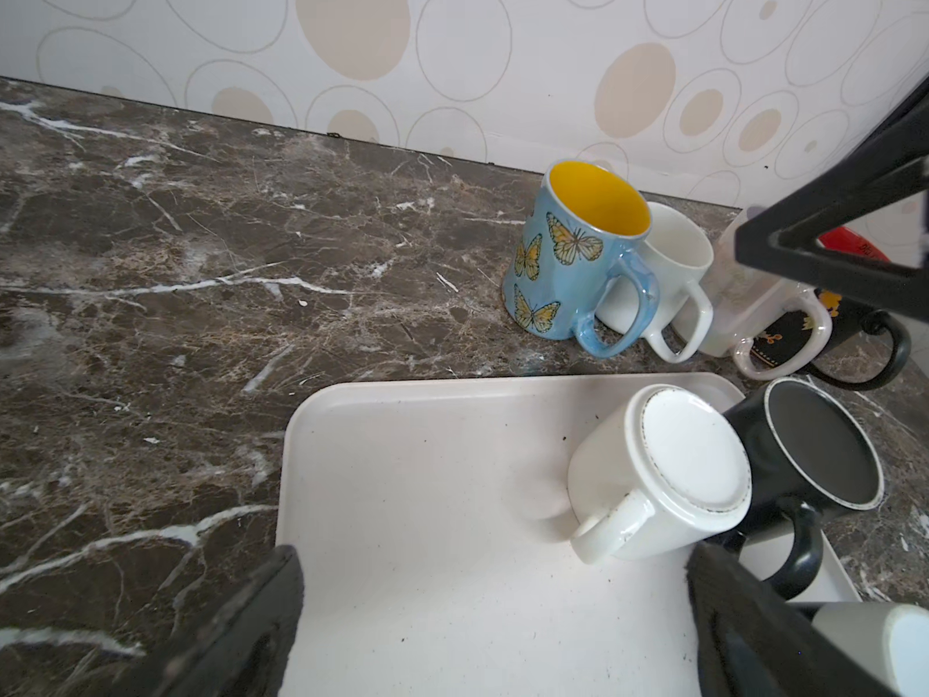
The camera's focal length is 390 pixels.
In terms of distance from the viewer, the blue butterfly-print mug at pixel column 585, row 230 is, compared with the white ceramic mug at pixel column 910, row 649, farther.
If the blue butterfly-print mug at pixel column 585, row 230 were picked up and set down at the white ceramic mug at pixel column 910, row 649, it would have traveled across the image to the right.
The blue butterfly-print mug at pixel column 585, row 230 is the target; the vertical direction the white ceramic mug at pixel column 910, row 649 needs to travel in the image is up.
